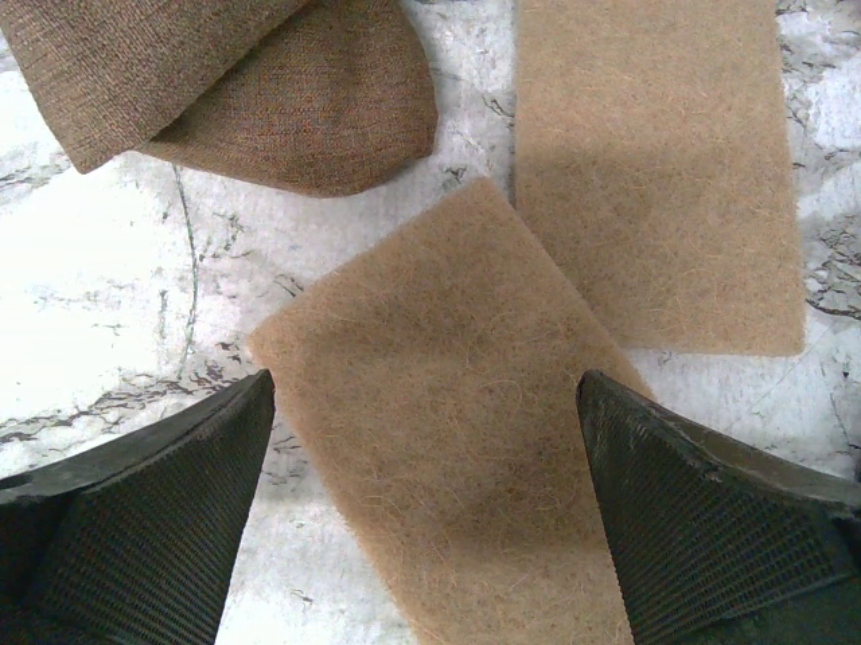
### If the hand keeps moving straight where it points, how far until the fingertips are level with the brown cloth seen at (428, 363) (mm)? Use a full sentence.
The forward distance from the fingertips along the gripper's pointing direction to the brown cloth seen at (428, 363) is 16 mm.

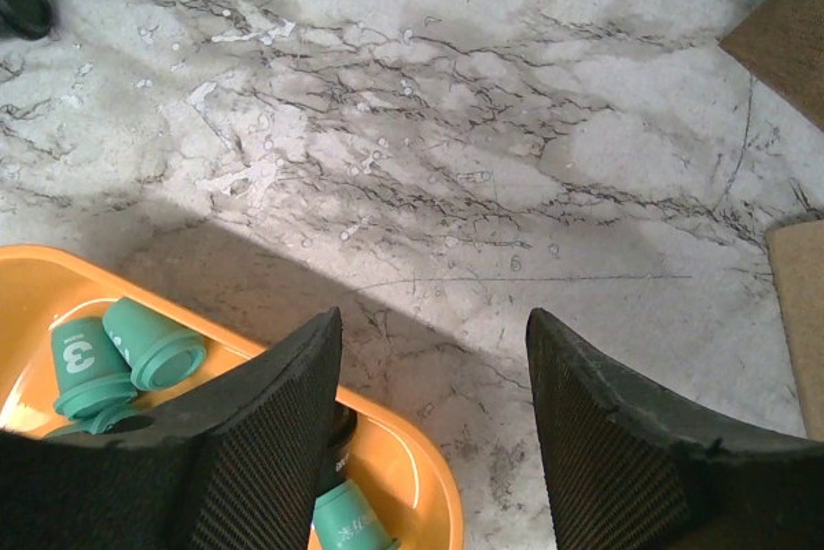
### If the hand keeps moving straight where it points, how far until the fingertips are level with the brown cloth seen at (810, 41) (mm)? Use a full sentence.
The forward distance from the fingertips along the gripper's pointing direction to the brown cloth seen at (810, 41) is 146 mm.

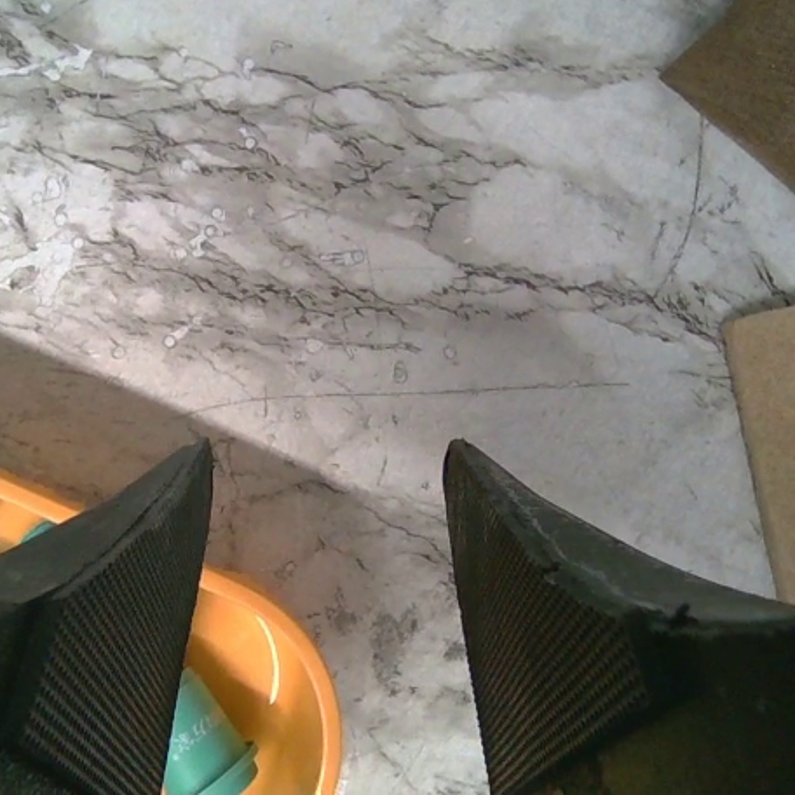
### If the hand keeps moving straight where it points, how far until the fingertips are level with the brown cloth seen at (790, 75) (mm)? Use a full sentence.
The forward distance from the fingertips along the gripper's pointing direction to the brown cloth seen at (790, 75) is 141 mm.

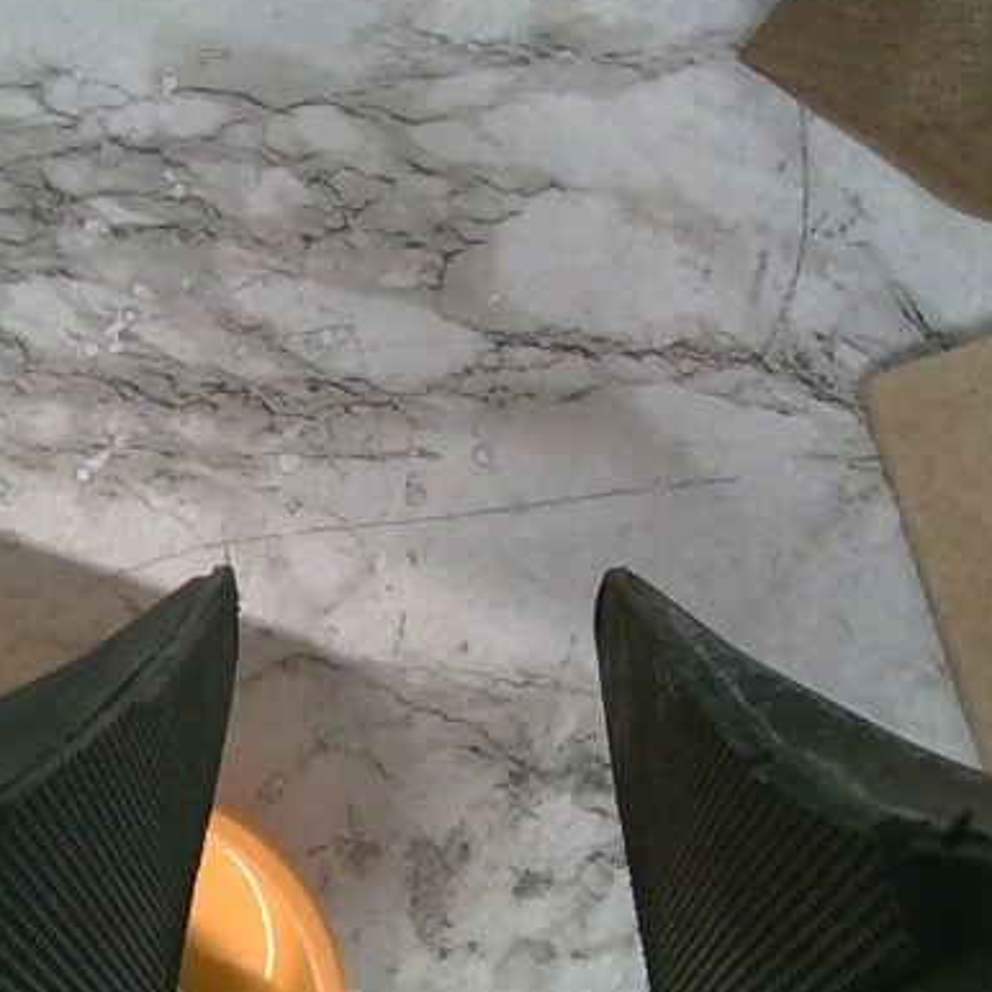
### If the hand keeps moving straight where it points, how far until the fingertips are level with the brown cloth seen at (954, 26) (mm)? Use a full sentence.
The forward distance from the fingertips along the gripper's pointing direction to the brown cloth seen at (954, 26) is 152 mm.

